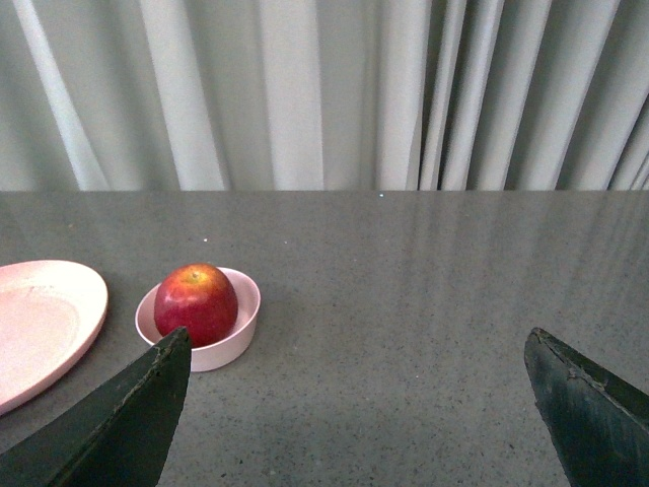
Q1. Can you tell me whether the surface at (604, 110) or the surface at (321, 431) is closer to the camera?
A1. the surface at (321, 431)

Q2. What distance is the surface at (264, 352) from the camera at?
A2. ~39.9 cm

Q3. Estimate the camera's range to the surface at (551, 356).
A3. ~9.0 cm

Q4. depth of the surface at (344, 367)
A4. ~38.4 cm

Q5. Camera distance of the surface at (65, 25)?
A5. ~57.5 cm

